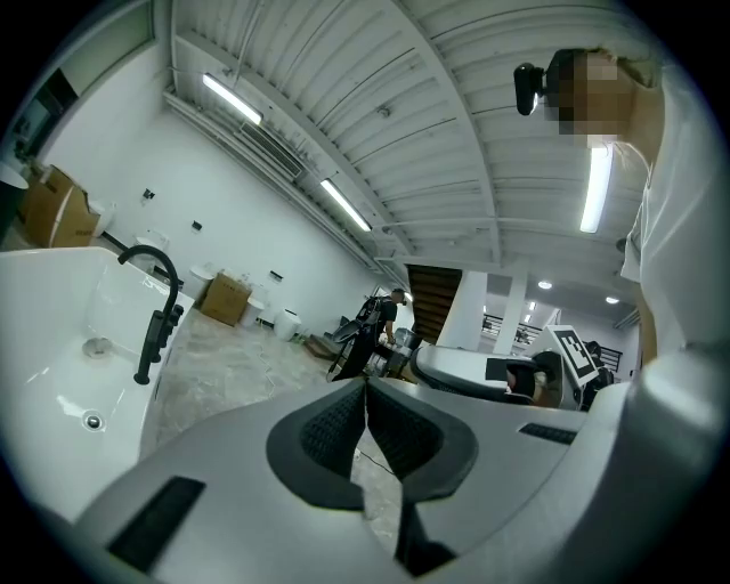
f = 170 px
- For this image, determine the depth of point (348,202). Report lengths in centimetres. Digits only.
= 260.9
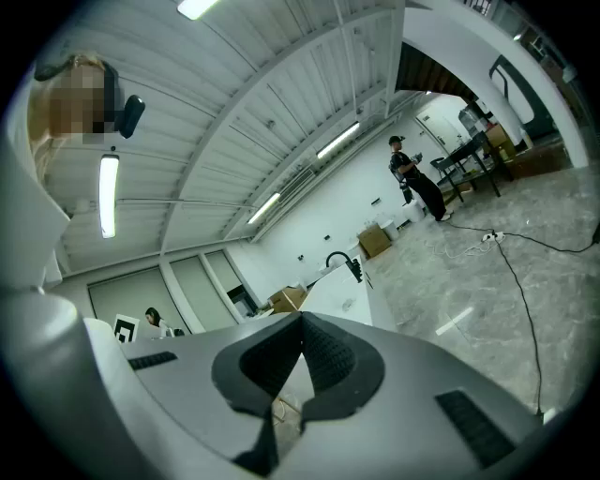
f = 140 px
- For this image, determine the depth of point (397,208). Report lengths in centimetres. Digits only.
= 355.1
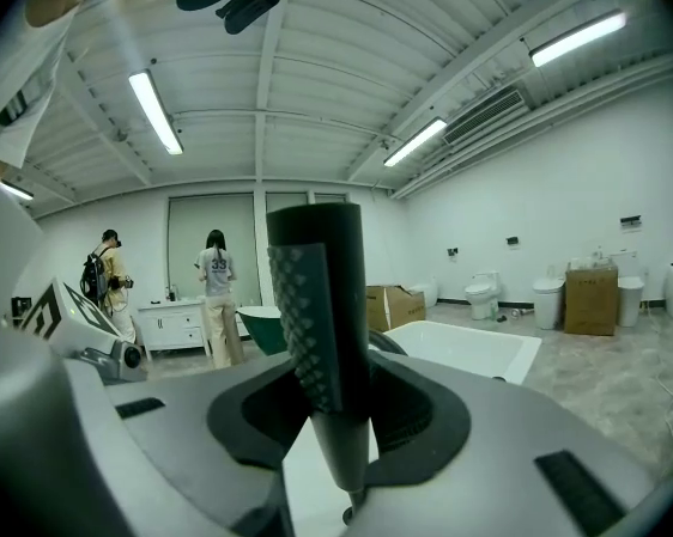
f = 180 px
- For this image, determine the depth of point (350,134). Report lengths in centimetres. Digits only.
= 227.6
